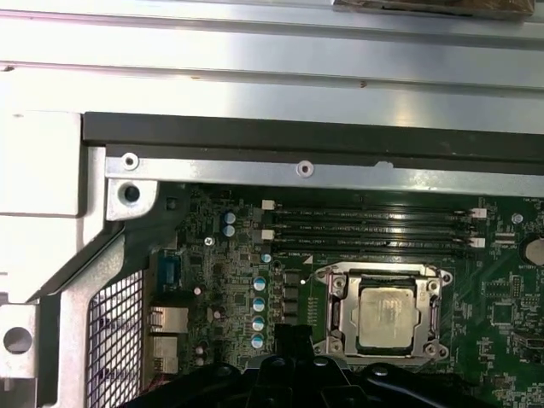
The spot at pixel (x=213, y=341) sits 24.4 cm from the camera.
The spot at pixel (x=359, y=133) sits 9.7 cm from the camera.
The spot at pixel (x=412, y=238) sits 24.8 cm from the camera.
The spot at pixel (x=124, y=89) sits 26.5 cm from the camera.
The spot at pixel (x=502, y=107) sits 27.7 cm from the camera.
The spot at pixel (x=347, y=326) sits 24.1 cm from the camera.
